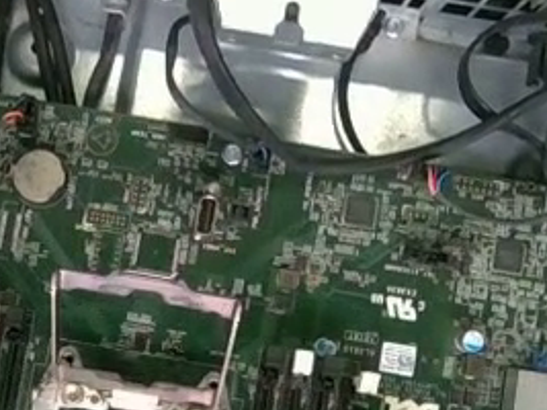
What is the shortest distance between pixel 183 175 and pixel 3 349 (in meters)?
0.095

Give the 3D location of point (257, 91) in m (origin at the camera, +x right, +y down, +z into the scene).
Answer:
(-0.007, -0.045, 0.334)

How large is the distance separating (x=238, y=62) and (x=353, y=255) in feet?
0.297

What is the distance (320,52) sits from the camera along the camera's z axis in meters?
0.247

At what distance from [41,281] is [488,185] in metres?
0.174

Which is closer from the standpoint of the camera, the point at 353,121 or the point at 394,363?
the point at 394,363

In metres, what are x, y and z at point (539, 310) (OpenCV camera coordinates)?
(0.099, 0.040, 0.319)

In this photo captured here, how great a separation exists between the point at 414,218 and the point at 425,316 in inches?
1.47

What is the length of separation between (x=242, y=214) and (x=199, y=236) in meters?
0.018

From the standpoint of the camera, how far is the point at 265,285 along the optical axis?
309mm

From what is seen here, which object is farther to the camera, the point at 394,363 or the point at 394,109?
the point at 394,109

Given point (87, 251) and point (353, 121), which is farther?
point (353, 121)

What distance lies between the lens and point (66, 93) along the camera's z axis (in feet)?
1.055

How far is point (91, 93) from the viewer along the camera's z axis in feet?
1.065

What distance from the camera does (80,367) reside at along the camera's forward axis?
296 millimetres

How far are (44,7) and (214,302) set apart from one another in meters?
0.135

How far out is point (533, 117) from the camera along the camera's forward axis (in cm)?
32.6

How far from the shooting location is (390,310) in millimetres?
313

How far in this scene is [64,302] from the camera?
29.9 centimetres

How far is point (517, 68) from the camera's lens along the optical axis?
34.9cm

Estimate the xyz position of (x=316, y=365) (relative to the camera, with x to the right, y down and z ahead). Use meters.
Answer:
(0.015, 0.059, 0.297)
